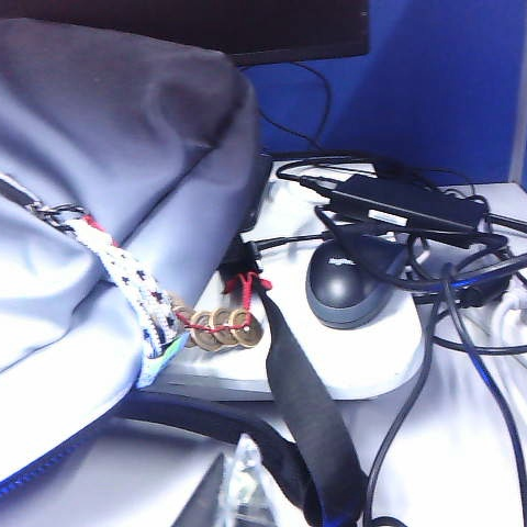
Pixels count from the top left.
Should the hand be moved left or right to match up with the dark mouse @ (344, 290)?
right

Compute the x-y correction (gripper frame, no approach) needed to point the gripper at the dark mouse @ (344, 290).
4.8 centimeters to the right and 10.8 centimeters down

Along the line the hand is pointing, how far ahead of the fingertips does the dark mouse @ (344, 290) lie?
roughly 21.2 centimeters

